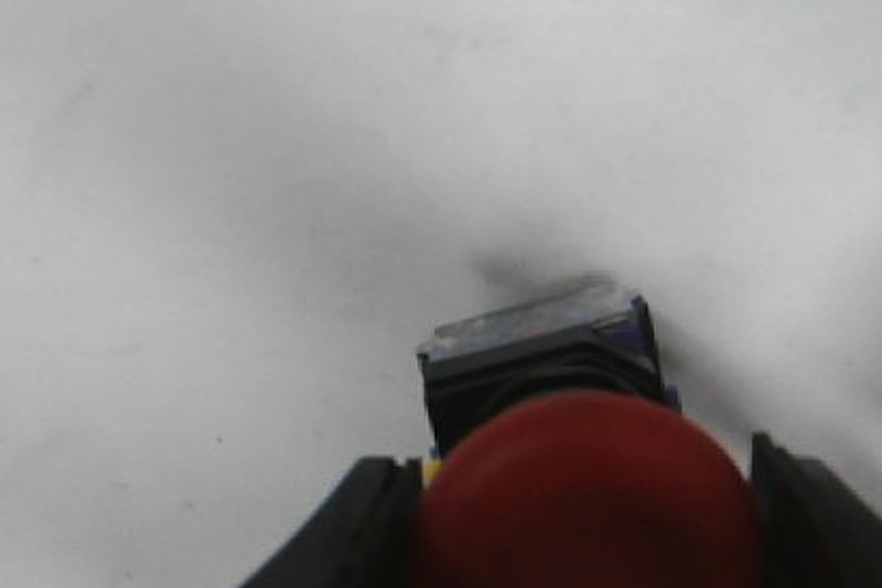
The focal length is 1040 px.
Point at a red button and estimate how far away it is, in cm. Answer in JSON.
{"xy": [586, 548], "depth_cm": 11.4}
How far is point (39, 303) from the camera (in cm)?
18.4
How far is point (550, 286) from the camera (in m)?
0.193
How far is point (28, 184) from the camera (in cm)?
18.0
